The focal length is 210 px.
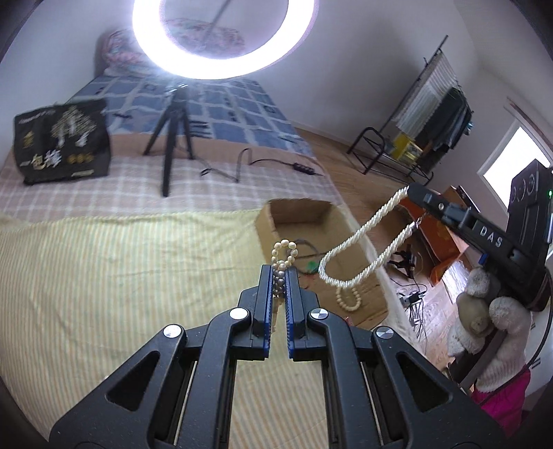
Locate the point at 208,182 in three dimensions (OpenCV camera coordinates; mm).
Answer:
(-141, -74, 418)

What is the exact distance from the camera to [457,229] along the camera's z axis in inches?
4.81

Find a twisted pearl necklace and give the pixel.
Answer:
[359,249]

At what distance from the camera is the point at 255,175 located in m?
0.501

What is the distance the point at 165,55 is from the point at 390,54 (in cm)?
208.8

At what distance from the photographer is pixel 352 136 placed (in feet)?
6.853

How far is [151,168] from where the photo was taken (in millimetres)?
374

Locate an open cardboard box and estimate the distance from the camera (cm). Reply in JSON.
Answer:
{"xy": [297, 214], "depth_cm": 42.1}

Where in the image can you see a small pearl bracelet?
(283, 255)

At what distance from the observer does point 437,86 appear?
129.2cm

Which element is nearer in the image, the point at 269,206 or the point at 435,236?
the point at 269,206

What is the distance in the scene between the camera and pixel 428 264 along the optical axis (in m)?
1.322

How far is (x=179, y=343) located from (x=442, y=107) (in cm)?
250.6

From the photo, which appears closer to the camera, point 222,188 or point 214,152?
point 222,188

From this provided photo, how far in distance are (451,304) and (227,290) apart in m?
1.764

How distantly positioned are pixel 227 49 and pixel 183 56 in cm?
6.7

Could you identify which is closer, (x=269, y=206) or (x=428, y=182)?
(x=269, y=206)

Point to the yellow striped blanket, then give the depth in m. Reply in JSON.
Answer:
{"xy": [121, 276], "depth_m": 0.226}

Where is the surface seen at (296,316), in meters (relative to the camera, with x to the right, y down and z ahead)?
(0.008, 0.039, 0.077)

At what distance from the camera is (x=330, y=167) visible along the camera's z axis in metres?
1.553

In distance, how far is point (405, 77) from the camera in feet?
5.089
